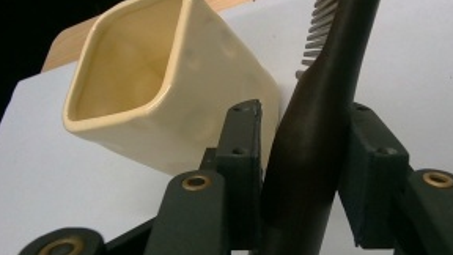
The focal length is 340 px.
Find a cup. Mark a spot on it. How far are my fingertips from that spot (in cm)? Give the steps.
Where the fingertips would meet: at (300, 156), depth ≈ 11.2 cm
Cup: at (169, 70), depth ≈ 15.7 cm
Ahead = object depth - fingertip depth = 15.7 - 11.2 = 4.5 cm
Right of the fingertips ≈ -5.7 cm
Down from the fingertips ≈ -3.7 cm
Straight-line distance = sqrt(ahead^2 + right^2 + down^2) = sqrt(4.5^2 + (-5.7)^2 + (-3.7)^2) = 8.2 cm
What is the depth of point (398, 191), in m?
0.078
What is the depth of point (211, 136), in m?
0.182
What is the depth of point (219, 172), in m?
0.080
